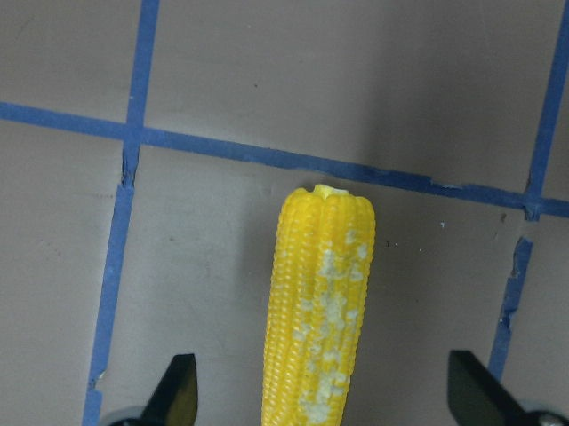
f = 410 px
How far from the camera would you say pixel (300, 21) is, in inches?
Approximately 9.2 inches.
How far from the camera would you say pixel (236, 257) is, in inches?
Approximately 9.7 inches.
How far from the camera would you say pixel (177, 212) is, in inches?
Approximately 9.6 inches.
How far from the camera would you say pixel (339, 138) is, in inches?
Approximately 9.5 inches.
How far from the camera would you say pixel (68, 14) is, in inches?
Approximately 9.1 inches.
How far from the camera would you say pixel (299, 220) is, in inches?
Approximately 8.0 inches.
